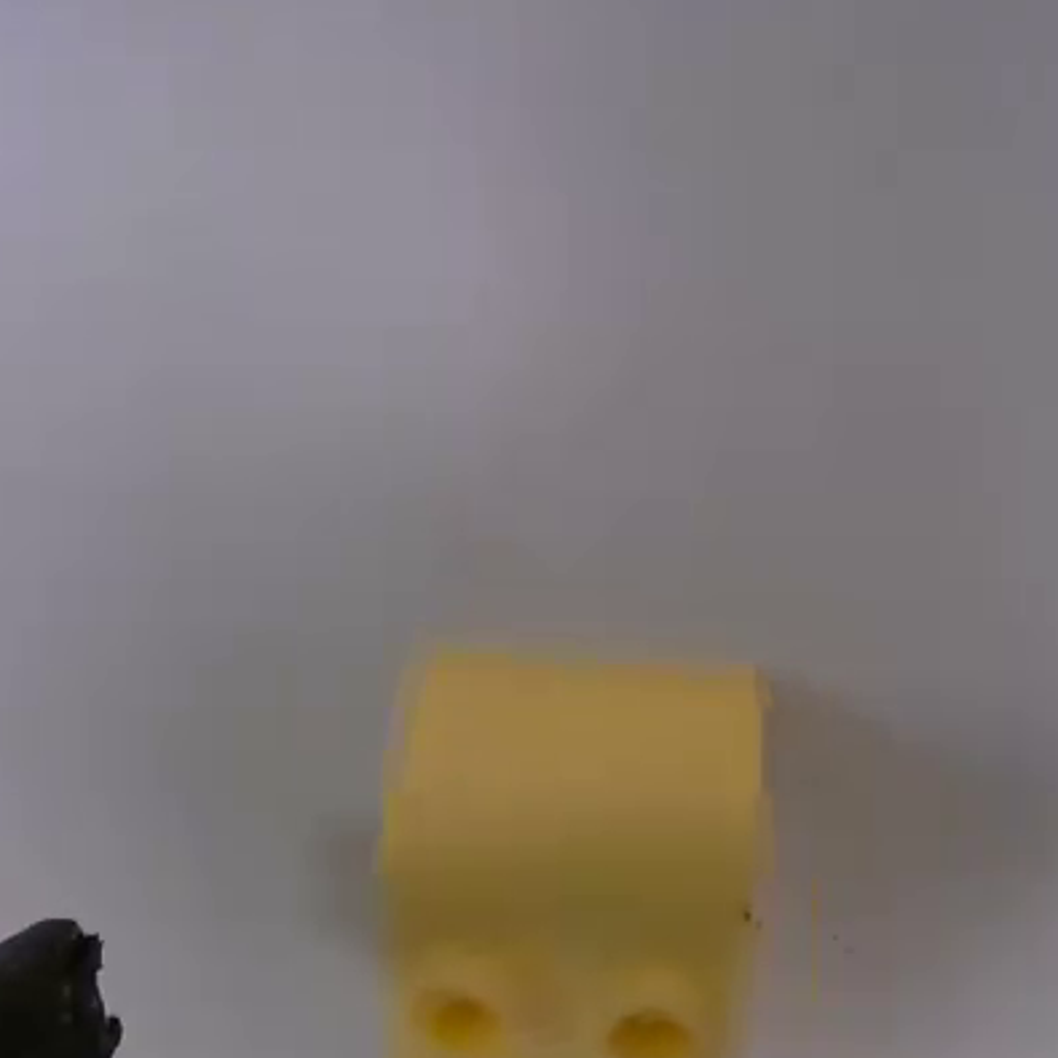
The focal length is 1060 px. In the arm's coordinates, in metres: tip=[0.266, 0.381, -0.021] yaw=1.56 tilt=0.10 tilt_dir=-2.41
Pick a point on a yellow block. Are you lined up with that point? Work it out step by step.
Yellow block: at (574, 874)
Spot straight below the gripper: (608, 976)
Offset right in the image ≈ -0.001 m
Offset up in the image ≈ 0.016 m
Image right, in the arm's axes = (cos(yaw), sin(yaw)) = (cos(1.56), sin(1.56)) = (0.011, 1.000)
Image up, in the arm's axes = (-sin(yaw), cos(yaw)) = (-1.000, 0.011)
Move = offset right × image right + offset up × image up = -0.001 × (0.011, 1.000) + 0.016 × (-1.000, 0.011) = (-0.016, -0.001) m
Goal = tip + move = (0.266, 0.381) + (-0.016, -0.001) = (0.250, 0.380) m
Distance to move = √((-0.016)² + (-0.001)²) = 0.016 m
Lined up (within 0.02 m)? 0.016 < 0.02, so yes
